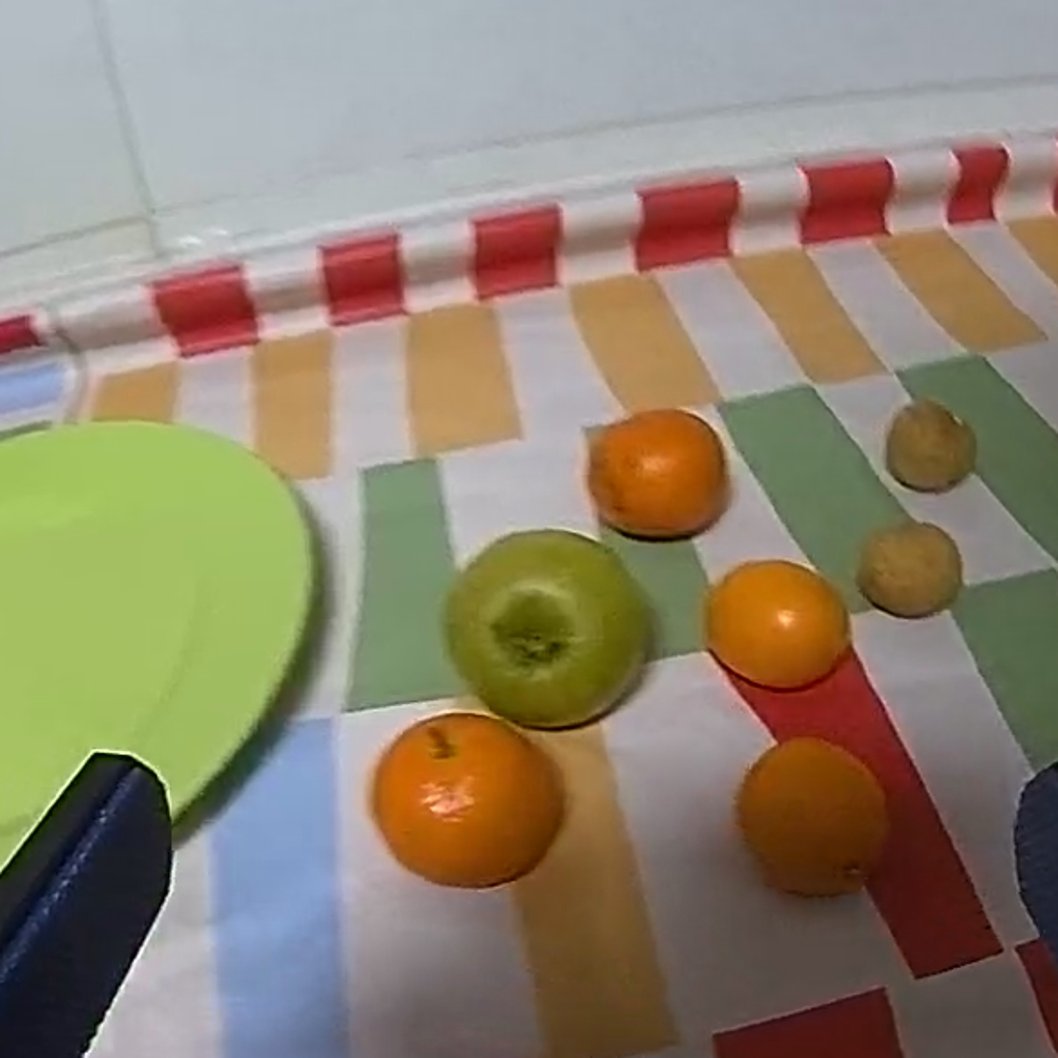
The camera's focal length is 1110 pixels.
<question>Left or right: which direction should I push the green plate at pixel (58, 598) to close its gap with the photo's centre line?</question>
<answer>Right.</answer>
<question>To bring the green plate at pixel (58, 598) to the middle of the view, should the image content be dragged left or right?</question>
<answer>Right.</answer>
